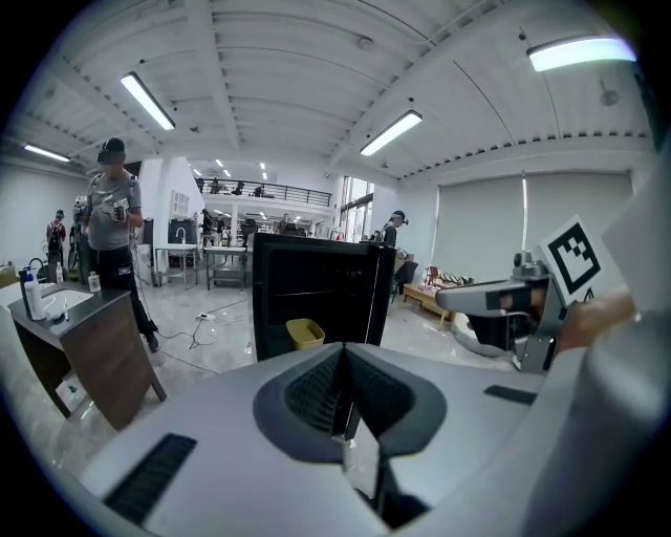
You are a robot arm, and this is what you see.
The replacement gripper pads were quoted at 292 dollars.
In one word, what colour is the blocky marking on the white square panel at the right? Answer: Black
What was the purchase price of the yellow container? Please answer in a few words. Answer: The photo cannot tell.
From the camera's point of view, which is nearer: the spot at <316, 287> or the spot at <204, 360>? Answer: It's the spot at <316, 287>.
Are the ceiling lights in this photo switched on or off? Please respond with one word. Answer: On
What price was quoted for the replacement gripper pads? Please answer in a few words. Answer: 292 dollars
